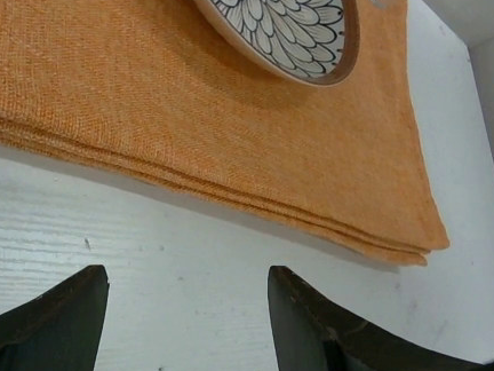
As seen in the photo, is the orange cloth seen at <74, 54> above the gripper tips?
Yes
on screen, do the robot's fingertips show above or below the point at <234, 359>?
Above
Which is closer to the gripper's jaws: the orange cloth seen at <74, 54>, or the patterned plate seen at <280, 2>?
The orange cloth
